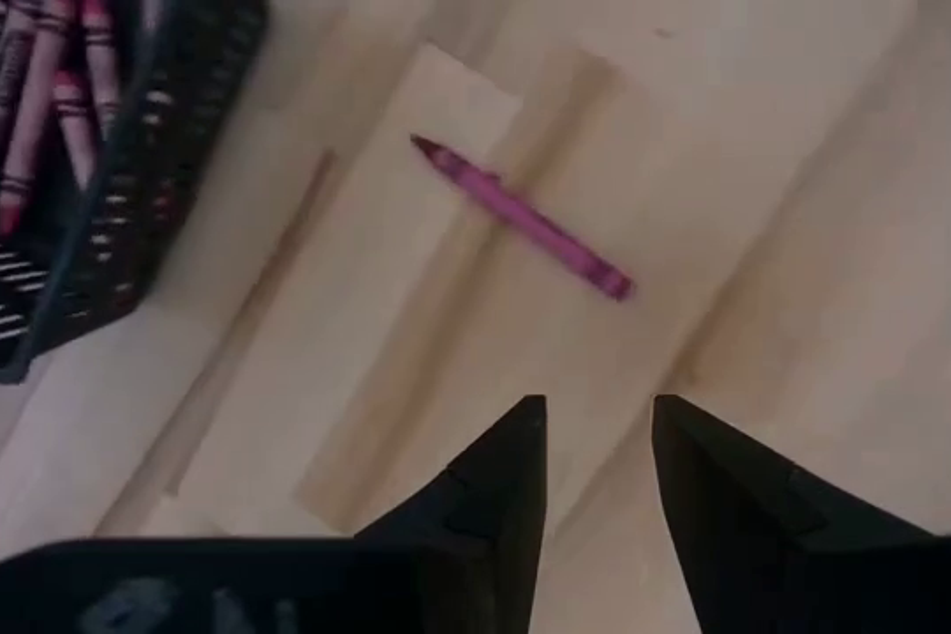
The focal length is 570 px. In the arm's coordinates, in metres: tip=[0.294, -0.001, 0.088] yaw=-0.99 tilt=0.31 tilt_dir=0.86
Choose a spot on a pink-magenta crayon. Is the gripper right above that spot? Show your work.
Pink-magenta crayon: at (478, 184)
Where the gripper would land: (608, 361)
Offset right in the picture ≈ -0.045 m
Offset up in the picture ≈ 0.062 m
Picture right, in the arm's axes = (cos(yaw), sin(yaw)) = (cos(-0.99), sin(-0.99)) = (0.549, -0.836)
Picture up, in the arm's axes = (-sin(yaw), cos(yaw)) = (0.836, 0.549)
Move = offset right × picture right + offset up × picture up = -0.045 × (0.549, -0.836) + 0.062 × (0.836, 0.549) = (0.027, 0.072) m
New position = tip + move = (0.294, -0.001) + (0.027, 0.072) = (0.321, 0.071) m
Distance to move = √(0.027² + 0.072²) = 0.077 m
Lined up (within 0.02 m)? 0.077 ≥ 0.02, so no
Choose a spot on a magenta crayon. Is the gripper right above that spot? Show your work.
Magenta crayon: at (41, 69)
Where the gripper would land: (608, 361)
Offset right in the picture ≈ -0.205 m
Offset up in the picture ≈ 0.106 m
Picture right, in the arm's axes = (cos(yaw), sin(yaw)) = (cos(-0.99), sin(-0.99)) = (0.549, -0.836)
Picture up, in the arm's axes = (-sin(yaw), cos(yaw)) = (0.836, 0.549)
Move = offset right × picture right + offset up × picture up = -0.205 × (0.549, -0.836) + 0.106 × (0.836, 0.549) = (-0.024, 0.230) m
New position = tip + move = (0.294, -0.001) + (-0.024, 0.230) = (0.270, 0.229) m
Distance to move = √((-0.024)² + 0.230²) = 0.231 m
Lined up (within 0.02 m)? 0.231 ≥ 0.02, so no
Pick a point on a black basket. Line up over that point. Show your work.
Black basket: at (71, 272)
Where the gripper would land: (608, 361)
Offset right in the picture ≈ -0.160 m
Offset up in the picture ≈ 0.031 m
Picture right, in the arm's axes = (cos(yaw), sin(yaw)) = (cos(-0.99), sin(-0.99)) = (0.549, -0.836)
Picture up, in the arm's axes = (-sin(yaw), cos(yaw)) = (0.836, 0.549)
Move = offset right × picture right + offset up × picture up = -0.160 × (0.549, -0.836) + 0.031 × (0.836, 0.549) = (-0.062, 0.151) m
New position = tip + move = (0.294, -0.001) + (-0.062, 0.151) = (0.232, 0.150) m
Distance to move = √((-0.062)² + 0.151²) = 0.163 m
Lined up before the move (within 0.02 m)? 0.163 ≥ 0.02, so no
